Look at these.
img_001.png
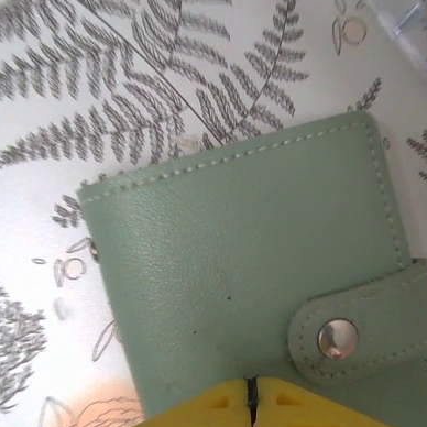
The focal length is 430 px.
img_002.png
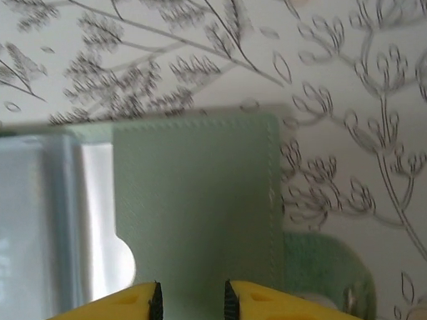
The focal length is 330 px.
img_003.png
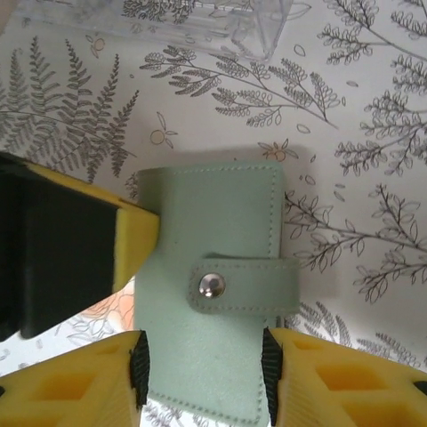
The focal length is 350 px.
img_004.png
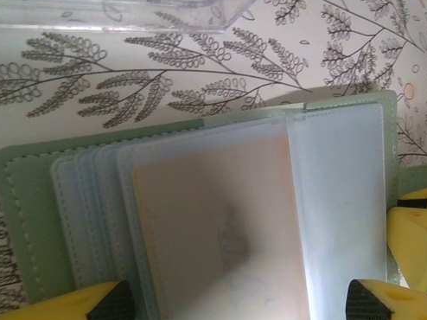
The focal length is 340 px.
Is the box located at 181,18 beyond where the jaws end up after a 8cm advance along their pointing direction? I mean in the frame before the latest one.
yes
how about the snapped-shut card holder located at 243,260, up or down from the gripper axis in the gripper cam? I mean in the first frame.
up
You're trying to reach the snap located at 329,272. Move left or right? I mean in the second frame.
right
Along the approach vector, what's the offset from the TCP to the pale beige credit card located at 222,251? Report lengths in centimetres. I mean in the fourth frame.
1.5
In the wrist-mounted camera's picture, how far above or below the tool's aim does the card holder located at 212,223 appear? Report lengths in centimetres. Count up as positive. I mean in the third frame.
0.4
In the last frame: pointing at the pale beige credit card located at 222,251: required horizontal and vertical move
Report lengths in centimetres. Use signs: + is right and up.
(-0.5, 0.4)
